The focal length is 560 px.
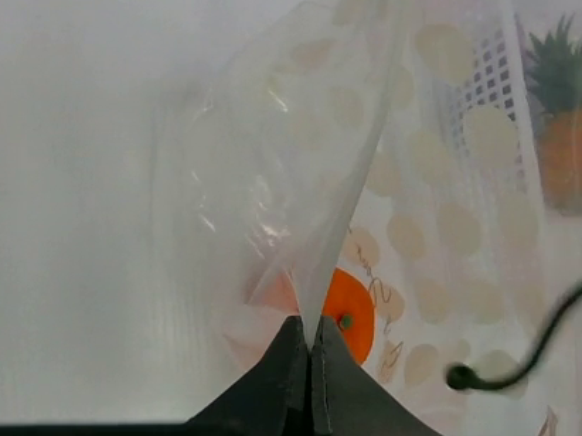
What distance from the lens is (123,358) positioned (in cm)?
30.3

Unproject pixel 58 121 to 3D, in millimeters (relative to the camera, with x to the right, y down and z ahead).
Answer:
(-127, -53, 310)

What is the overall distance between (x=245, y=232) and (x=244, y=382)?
0.886 ft

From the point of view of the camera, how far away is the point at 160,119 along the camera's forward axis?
1.128ft

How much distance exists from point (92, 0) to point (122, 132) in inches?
3.13

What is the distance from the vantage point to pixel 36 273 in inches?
11.34

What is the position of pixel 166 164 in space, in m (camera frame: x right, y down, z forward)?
(-0.075, -0.032, 0.340)

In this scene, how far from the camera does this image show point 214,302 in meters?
0.339

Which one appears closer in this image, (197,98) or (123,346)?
(123,346)

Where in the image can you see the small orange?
(346, 316)

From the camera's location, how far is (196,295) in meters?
0.333

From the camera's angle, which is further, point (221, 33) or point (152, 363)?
point (221, 33)

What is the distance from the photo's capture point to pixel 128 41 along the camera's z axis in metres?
0.342

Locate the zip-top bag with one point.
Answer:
(441, 188)

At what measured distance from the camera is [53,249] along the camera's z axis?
29.5 cm

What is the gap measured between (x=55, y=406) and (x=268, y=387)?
9.09 inches

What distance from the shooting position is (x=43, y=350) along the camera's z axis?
0.926ft

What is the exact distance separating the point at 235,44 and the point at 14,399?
257 millimetres

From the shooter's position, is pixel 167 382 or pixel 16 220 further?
pixel 167 382
